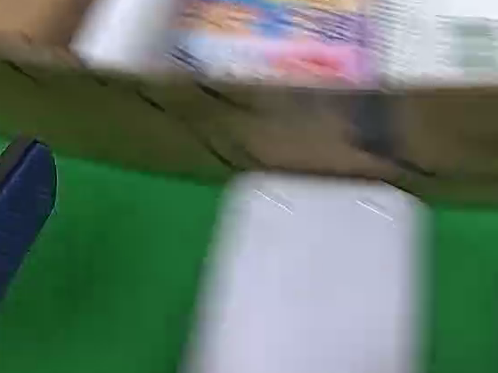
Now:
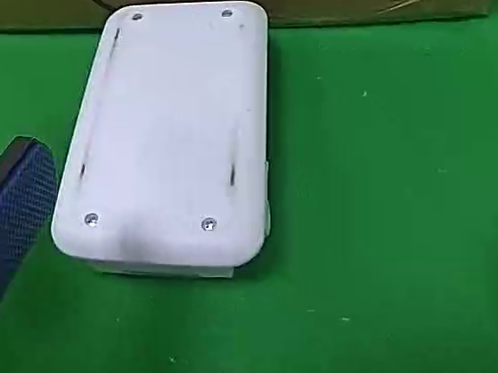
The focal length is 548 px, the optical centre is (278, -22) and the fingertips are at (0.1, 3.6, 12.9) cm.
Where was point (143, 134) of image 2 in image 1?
[282, 349]
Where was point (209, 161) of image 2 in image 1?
out of view
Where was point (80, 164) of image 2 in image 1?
out of view
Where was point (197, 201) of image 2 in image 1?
out of view
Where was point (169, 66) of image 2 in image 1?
[313, 271]
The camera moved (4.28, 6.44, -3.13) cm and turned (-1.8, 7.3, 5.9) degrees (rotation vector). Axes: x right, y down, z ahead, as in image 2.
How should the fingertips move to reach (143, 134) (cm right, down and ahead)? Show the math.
In image 1: (282, 349)
Lens distortion: too large to triangulate
Estimated depth ~ 19.2 cm
Right of the camera ~ -5.0 cm
Down from the camera ~ 5.8 cm
From the fingertips = (right, down, depth) - fingertips = (-5.0, 5.8, 19.2) - (0.1, 3.6, 12.9) = (-5.1, 2.2, 6.3) cm
Between the fingers? no
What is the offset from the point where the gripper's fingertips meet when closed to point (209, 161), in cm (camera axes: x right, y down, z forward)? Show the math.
In image 1: out of view, so can't triangulate
Estimated depth ~ 18.2 cm
Right of the camera ~ -2.4 cm
Down from the camera ~ 6.4 cm
From the fingertips = (right, down, depth) - fingertips = (-2.4, 6.4, 18.2) - (0.1, 3.6, 12.9) = (-2.5, 2.8, 5.3) cm
Between the fingers? no
